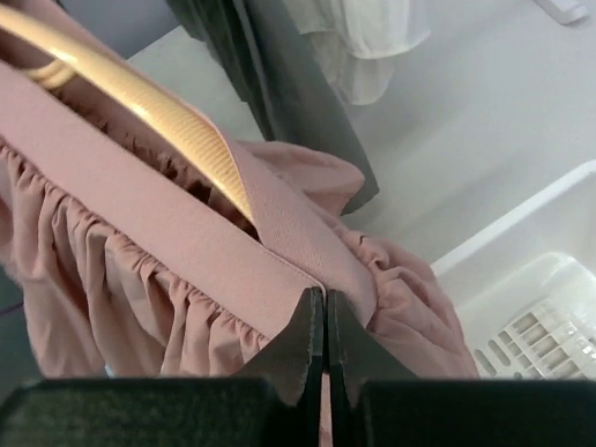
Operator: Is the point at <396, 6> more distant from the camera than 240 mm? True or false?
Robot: True
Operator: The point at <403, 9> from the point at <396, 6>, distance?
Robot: About 6 mm
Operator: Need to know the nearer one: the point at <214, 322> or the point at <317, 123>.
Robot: The point at <214, 322>
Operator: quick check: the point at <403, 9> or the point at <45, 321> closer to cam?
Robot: The point at <45, 321>
